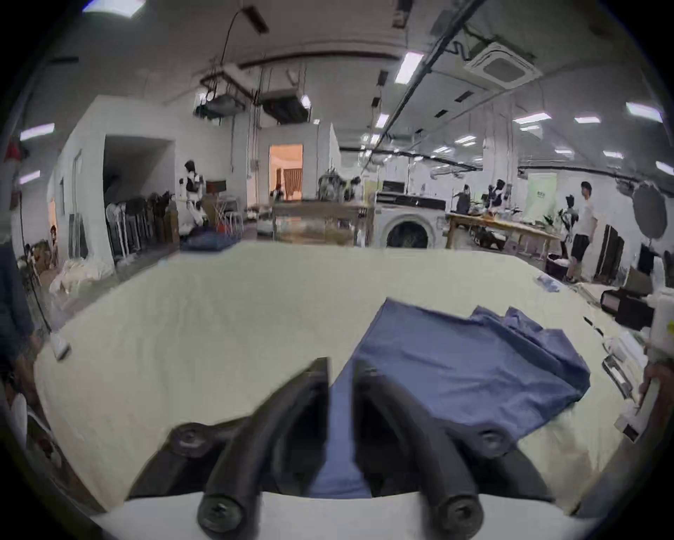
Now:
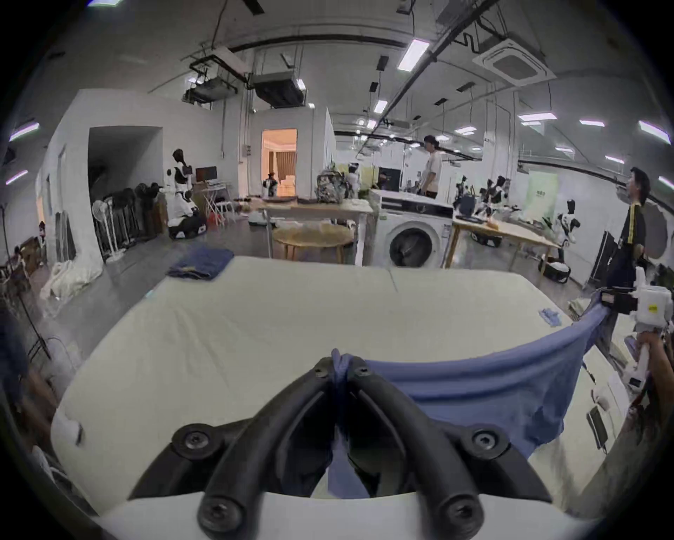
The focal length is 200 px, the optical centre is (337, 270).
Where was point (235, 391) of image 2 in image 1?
[223, 316]
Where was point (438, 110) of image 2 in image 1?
[439, 123]
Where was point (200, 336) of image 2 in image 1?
[201, 284]
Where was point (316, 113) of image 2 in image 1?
[321, 129]
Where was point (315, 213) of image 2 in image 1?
[317, 213]
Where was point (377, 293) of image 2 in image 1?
[366, 262]
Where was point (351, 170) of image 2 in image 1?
[354, 182]
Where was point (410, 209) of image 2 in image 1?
[405, 203]
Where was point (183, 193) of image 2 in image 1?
[194, 202]
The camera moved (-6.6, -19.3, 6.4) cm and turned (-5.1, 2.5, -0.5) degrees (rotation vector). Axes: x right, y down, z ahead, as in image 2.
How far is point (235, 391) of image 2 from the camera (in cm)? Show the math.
Same point in image 1: (223, 316)
Lens distortion: too large to triangulate
Depth by eye ≈ 34.4 cm
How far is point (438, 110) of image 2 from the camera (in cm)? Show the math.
Same point in image 1: (439, 123)
Lens distortion: too large to triangulate
Depth by eye ≈ 618.2 cm
